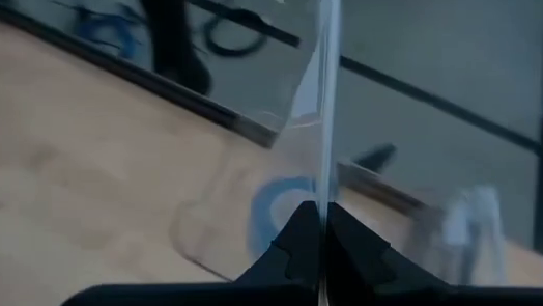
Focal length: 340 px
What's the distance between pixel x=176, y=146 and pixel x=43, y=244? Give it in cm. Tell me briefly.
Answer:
Estimated: 19 cm.
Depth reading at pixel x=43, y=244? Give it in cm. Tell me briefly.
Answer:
Around 38 cm.
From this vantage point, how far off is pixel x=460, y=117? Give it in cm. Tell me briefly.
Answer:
156 cm or so.
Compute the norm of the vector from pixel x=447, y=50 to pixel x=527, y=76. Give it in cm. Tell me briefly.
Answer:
About 45 cm.
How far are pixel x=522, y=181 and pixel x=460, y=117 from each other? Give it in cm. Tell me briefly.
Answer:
They're about 39 cm apart.
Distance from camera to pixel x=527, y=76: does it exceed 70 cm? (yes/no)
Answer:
yes
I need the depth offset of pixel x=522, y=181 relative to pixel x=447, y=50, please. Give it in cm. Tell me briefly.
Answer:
That's about -29 cm.
